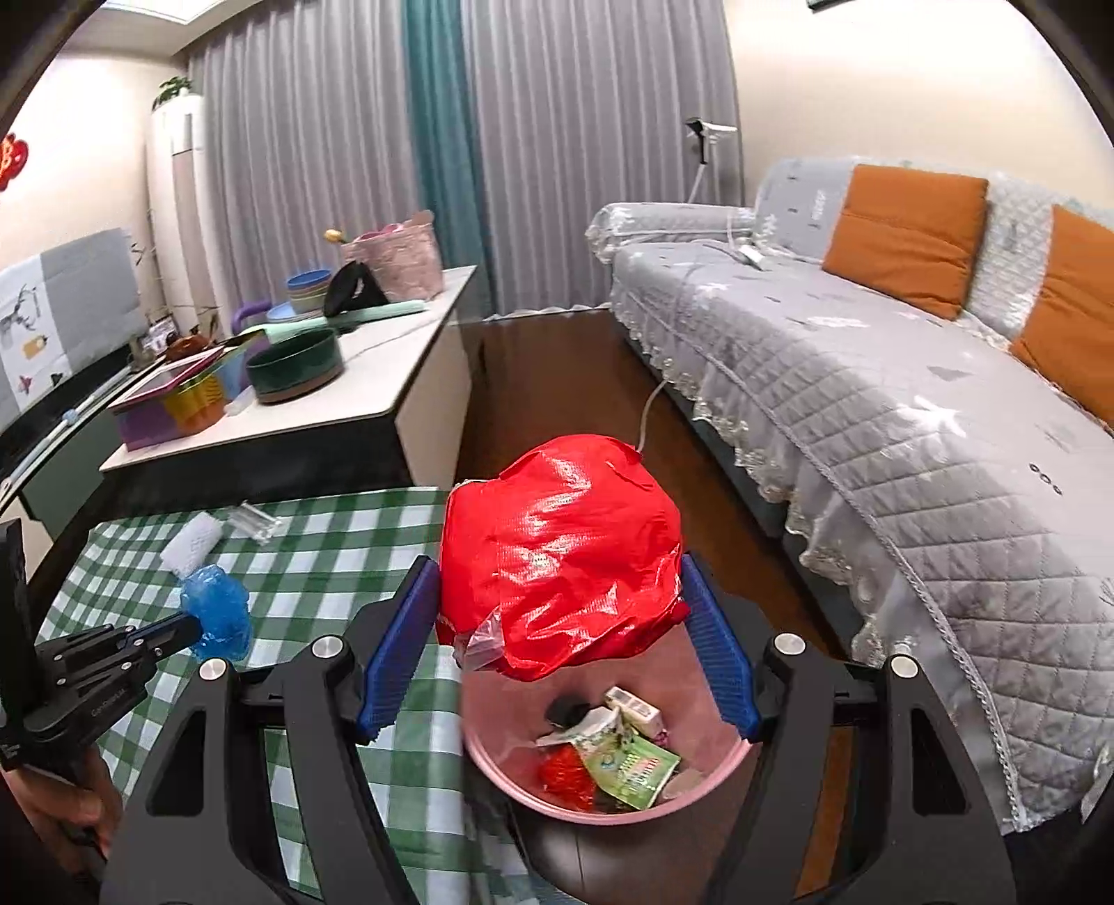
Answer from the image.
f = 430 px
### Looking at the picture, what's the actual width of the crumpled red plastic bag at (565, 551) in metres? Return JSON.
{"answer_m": 0.067}

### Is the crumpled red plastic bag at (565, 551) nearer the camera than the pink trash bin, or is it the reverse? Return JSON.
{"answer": "crumpled red plastic bag"}

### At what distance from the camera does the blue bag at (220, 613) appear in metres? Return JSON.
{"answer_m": 0.180}

